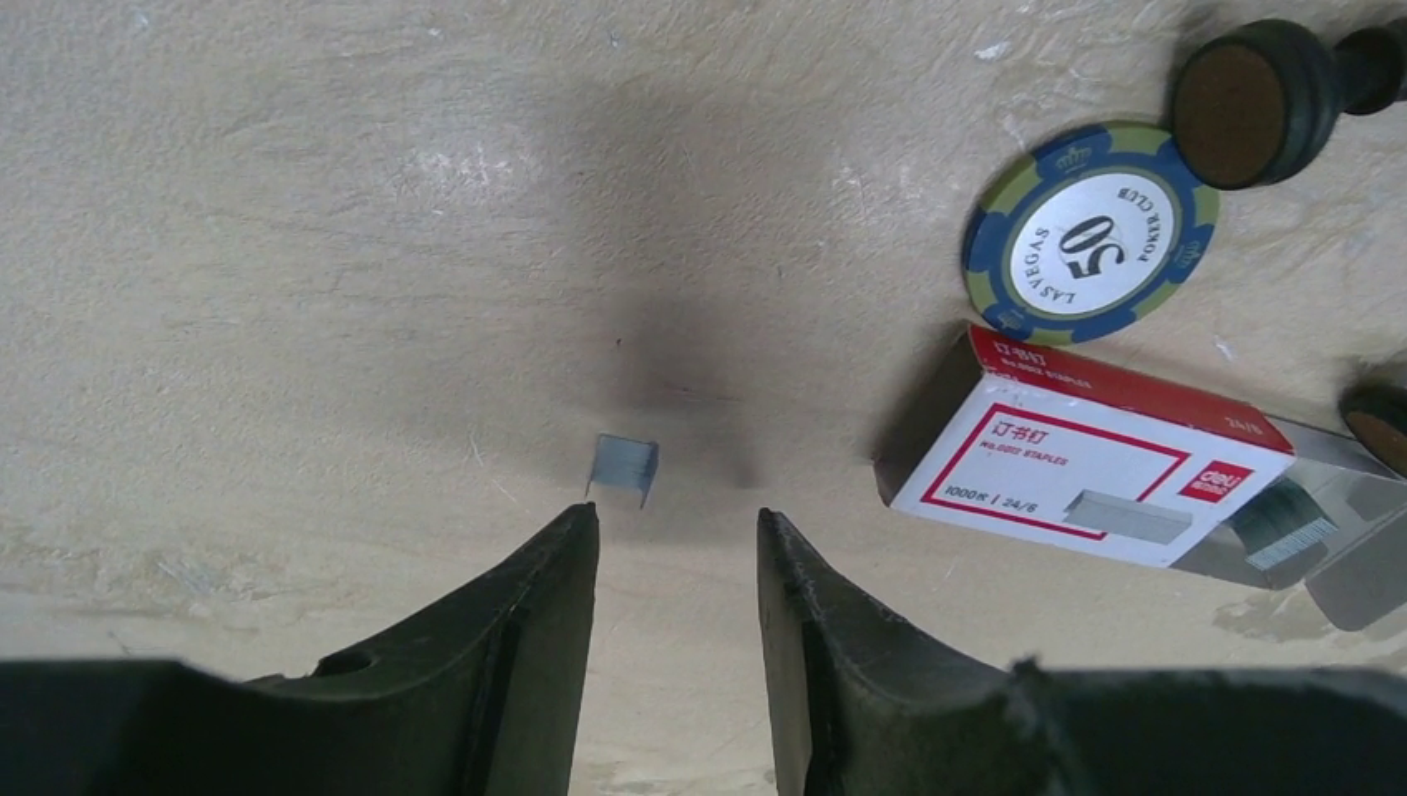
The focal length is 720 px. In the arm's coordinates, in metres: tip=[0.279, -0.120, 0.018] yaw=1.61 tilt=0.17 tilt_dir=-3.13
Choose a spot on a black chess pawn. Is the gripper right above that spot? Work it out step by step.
Black chess pawn: at (1268, 87)
Going straight down, the gripper lands at: (677, 484)
Error right in the image: about 0.075 m
Error up in the image: about 0.089 m
Image right, in the arm's axes = (cos(yaw), sin(yaw)) = (cos(1.61), sin(1.61)) = (-0.039, 0.999)
Image up, in the arm's axes = (-sin(yaw), cos(yaw)) = (-0.999, -0.039)
Move = error right * image right + error up * image up = 0.075 * (-0.039, 0.999) + 0.089 * (-0.999, -0.039) = (-0.092, 0.071) m
Goal = tip + move = (0.279, -0.120) + (-0.092, 0.071) = (0.187, -0.049) m
Distance to move = sqrt((-0.092)^2 + 0.071^2) = 0.116 m
Lined up (within 0.02 m)? 0.116 >= 0.02, so no
